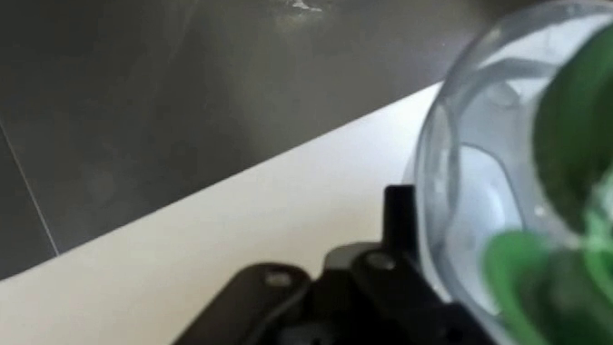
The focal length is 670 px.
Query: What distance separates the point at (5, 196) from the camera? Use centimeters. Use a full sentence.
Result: In this image, the depth of the point at (5, 196) is roughly 48.5 centimeters.
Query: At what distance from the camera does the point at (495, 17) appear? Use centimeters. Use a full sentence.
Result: The distance from the camera to the point at (495, 17) is 51.5 centimeters.
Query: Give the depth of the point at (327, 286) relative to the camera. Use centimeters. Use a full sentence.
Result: Measured from the camera, the point at (327, 286) is 12.6 centimeters away.
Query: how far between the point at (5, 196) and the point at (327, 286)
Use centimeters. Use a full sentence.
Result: The direct distance between the point at (5, 196) and the point at (327, 286) works out to 41.5 centimeters.
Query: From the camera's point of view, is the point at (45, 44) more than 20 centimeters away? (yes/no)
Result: Yes.
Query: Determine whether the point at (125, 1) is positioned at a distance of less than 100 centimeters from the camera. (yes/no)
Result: Yes.
